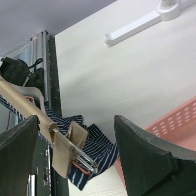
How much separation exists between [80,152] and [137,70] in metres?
0.353

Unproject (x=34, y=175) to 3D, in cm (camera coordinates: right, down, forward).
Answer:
(-16.4, 19.9, 43.4)

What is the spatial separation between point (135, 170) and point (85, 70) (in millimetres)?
454

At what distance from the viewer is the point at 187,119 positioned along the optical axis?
0.339 meters

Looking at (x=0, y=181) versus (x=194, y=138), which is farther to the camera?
(x=194, y=138)

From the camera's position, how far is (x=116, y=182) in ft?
1.180

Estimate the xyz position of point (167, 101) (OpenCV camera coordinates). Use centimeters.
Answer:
(14.7, 0.7, 39.8)

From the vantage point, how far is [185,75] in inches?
16.11

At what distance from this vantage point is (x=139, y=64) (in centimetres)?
46.7

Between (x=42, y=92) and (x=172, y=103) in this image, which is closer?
(x=172, y=103)

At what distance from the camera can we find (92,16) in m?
0.639

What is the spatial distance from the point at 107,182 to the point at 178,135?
0.556ft

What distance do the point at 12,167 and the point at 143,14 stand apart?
0.562 m

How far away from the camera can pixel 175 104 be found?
387 millimetres

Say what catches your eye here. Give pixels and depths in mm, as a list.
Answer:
- clip [70, 148]: 146 mm

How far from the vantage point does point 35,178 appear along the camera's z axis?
0.429 m

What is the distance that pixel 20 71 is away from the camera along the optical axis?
1.488 feet
